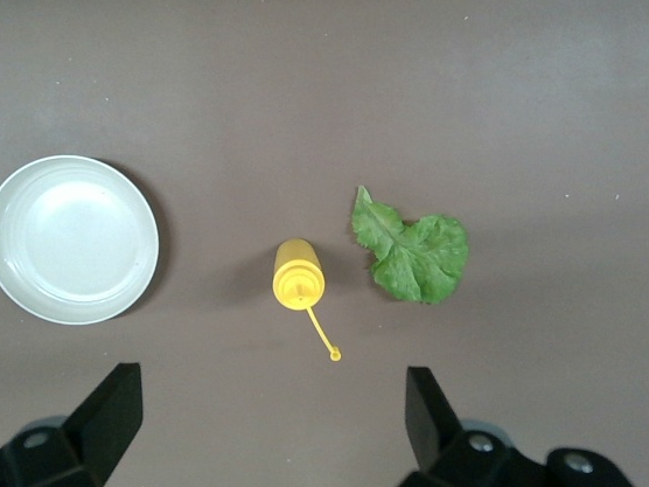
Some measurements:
If the leaf were packed so it is in the same image column as the yellow squeeze bottle @ (298,273), would that mean pushing it left?
Answer: yes
To line the leaf up horizontally with the yellow squeeze bottle @ (298,273) in the image, which way should it slide, left or right?
Answer: left
